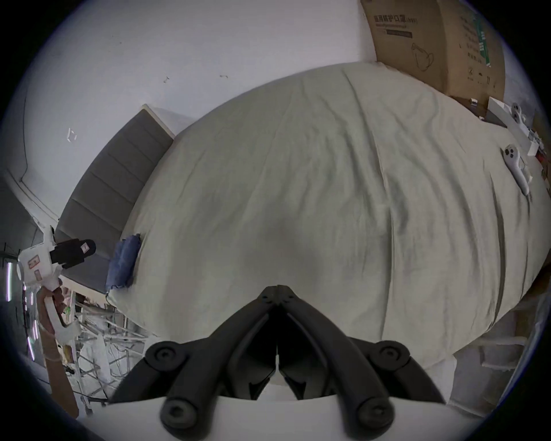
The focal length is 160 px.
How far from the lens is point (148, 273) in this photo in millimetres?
316

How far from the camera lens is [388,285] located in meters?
0.140

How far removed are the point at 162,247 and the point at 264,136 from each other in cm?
37.4

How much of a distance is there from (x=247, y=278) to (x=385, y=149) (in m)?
0.304

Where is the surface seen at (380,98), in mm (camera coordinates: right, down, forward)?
(281, -328, 296)

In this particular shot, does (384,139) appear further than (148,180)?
No

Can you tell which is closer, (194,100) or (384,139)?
(384,139)

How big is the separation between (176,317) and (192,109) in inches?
46.75

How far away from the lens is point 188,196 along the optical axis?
386 mm

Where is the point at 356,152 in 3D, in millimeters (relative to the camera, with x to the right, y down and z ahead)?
(139, -118, 242)

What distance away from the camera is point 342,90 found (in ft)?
1.247

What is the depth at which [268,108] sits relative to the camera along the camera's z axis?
47.2 cm

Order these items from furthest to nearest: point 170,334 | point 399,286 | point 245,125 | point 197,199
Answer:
point 245,125, point 197,199, point 170,334, point 399,286

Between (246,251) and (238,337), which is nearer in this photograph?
(238,337)

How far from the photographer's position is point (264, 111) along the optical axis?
1.547 ft

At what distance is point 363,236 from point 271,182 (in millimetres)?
177

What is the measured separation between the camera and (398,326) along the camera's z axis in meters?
0.115

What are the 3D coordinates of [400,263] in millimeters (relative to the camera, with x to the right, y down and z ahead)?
(141, 48, 145)

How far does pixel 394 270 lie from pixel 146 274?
50.3 centimetres

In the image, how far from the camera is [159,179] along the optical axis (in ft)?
1.948

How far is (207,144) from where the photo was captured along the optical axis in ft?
1.681

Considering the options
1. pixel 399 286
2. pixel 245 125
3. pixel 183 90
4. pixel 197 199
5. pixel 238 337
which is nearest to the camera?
pixel 238 337

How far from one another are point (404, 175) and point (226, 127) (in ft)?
1.879
